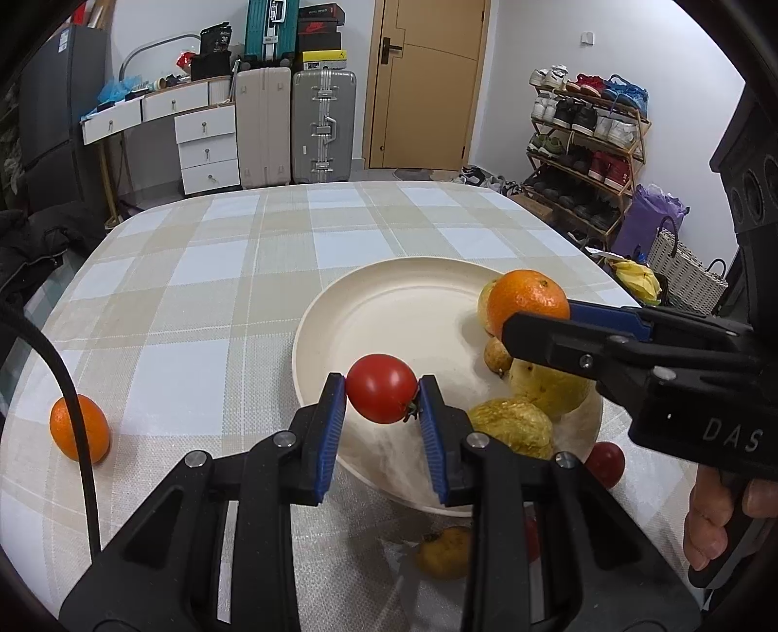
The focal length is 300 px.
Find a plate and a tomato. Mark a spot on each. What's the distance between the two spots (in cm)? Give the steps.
Plate: pixel (412, 308), depth ~ 23.3 cm
Tomato: pixel (382, 385), depth ~ 10.7 cm
Gap across the image ~ 3.6 cm
Depth gap = 23.3 - 10.7 = 12.6 cm
Distance = sqrt(gap across the image**2 + depth gap**2) = sqrt(3.6**2 + 12.6**2) = 13.1 cm
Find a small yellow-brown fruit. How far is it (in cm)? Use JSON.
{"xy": [444, 553], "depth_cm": 9.3}
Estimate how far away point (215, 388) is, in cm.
16.5
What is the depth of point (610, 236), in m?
1.251
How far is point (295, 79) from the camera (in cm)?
139.9
